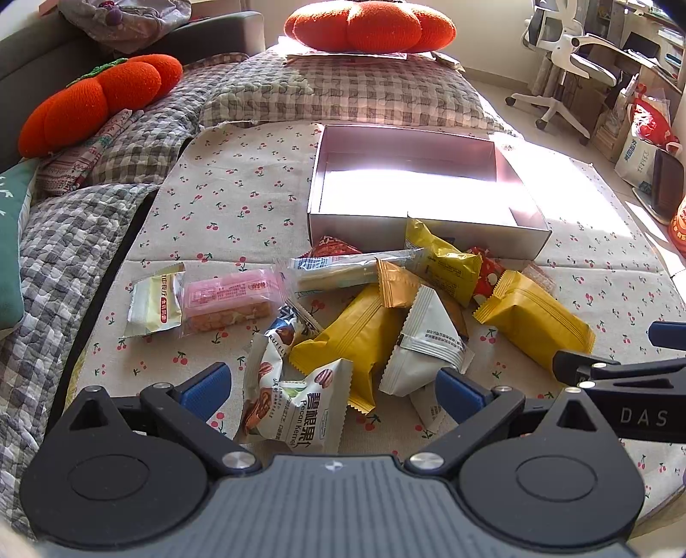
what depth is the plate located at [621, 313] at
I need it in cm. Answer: no plate in this image
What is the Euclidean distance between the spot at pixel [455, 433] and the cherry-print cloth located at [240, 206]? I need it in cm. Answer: 34.9 centimeters
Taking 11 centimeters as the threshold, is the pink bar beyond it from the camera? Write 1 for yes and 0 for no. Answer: 1
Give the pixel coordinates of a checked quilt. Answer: [343, 89]
